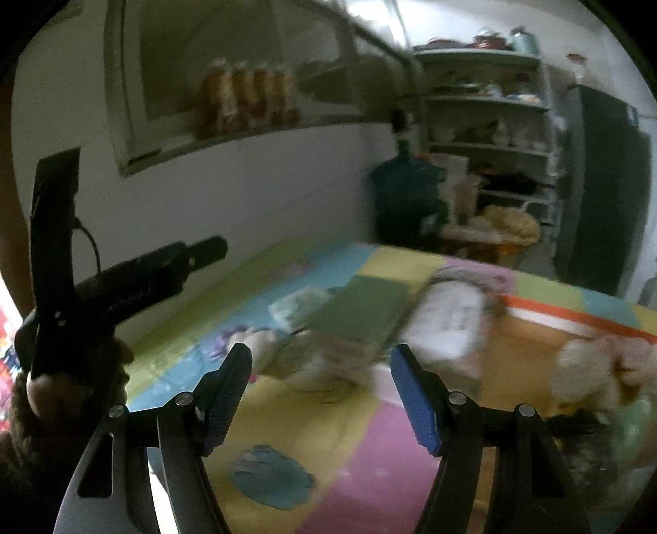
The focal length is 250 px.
I'd like the distance from the camera to point (354,376). (Unit: cm) Tell me briefly.

It's roughly 21.9 centimetres from the lens.

Which is farther from the spot the photo was taken from, point (286,468) or point (146,145)? Tell me briefly.

Point (146,145) is the more distant one.

Which one is more distant from the lens: point (472,118) or point (413,437)? Tell me briefly.

Point (472,118) is the farther one.

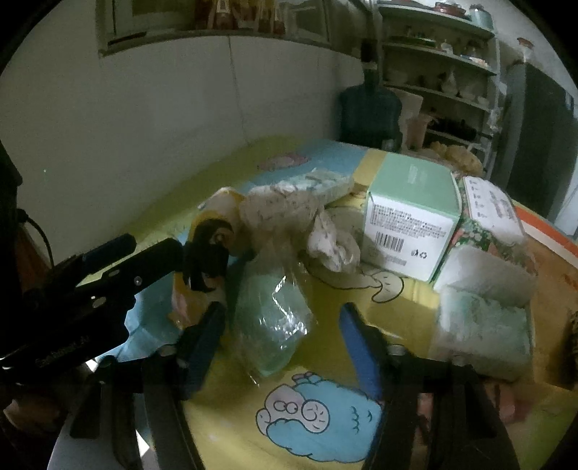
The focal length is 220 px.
I'd like the distance from the camera to point (99,213). (Unit: cm) Tell me briefly.

It's roughly 23.2 centimetres from the lens.

Which is farther from the spot the photo was taken from, point (140,120) or point (278,335)? Tell me briefly.

Point (140,120) is the more distant one.

Which one is more distant from the lens: point (274,434) or point (117,136)? Tell me briefly.

Point (117,136) is the farther one.

